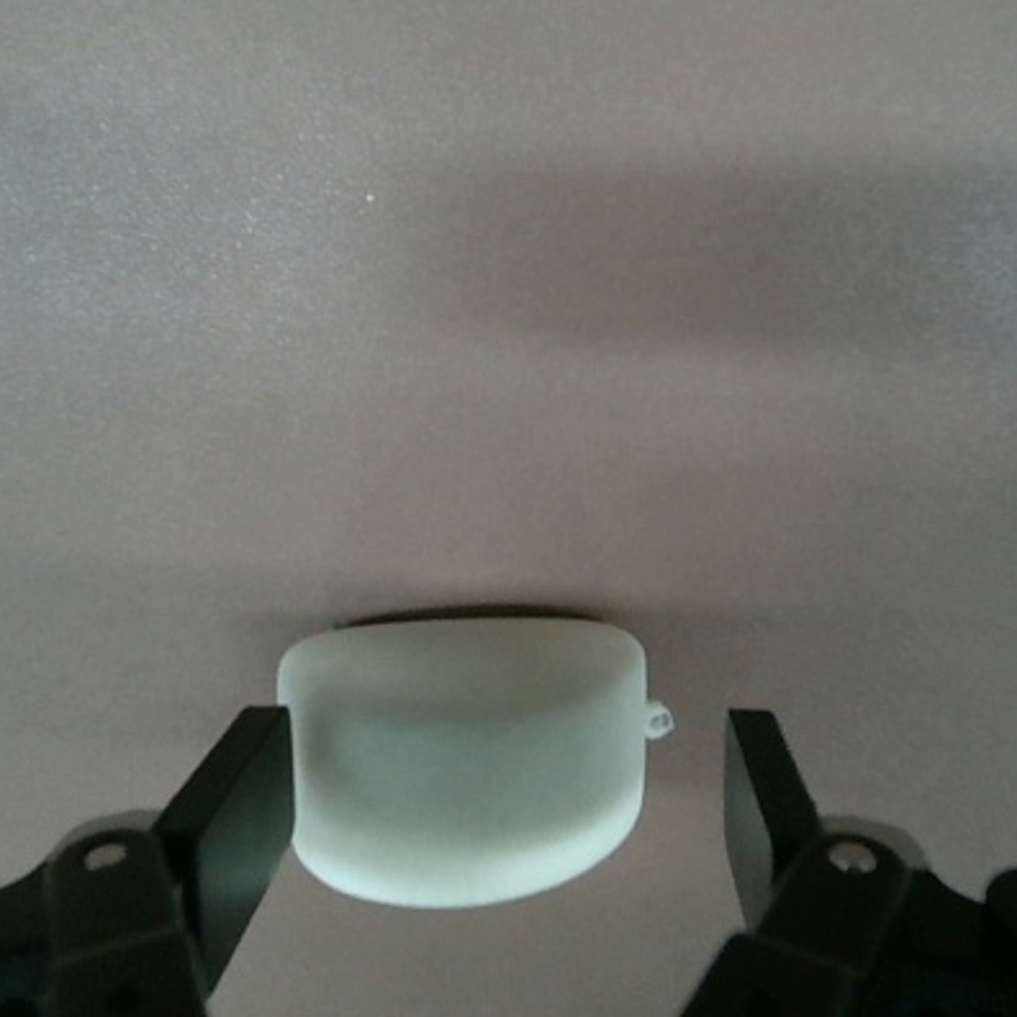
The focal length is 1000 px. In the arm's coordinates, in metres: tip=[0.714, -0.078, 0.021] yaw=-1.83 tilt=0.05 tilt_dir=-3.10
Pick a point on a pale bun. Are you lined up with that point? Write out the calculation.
Pale bun: at (473, 761)
Spot straight below the gripper: (505, 788)
Gap right in the picture ≈ -0.003 m
Gap up in the picture ≈ 0.013 m
Picture right, in the arm's axes = (cos(yaw), sin(yaw)) = (cos(-1.83), sin(-1.83)) = (-0.256, -0.967)
Picture up, in the arm's axes = (-sin(yaw), cos(yaw)) = (0.967, -0.256)
Move = gap right × picture right + gap up × picture up = -0.003 × (-0.256, -0.967) + 0.013 × (0.967, -0.256) = (0.013, 0.000) m
Goal = tip + move = (0.714, -0.078) + (0.013, 0.000) = (0.727, -0.078) m
Distance to move = √(0.013² + 0.000²) = 0.013 m
Lined up (within 0.02 m)? 0.013 < 0.02, so yes
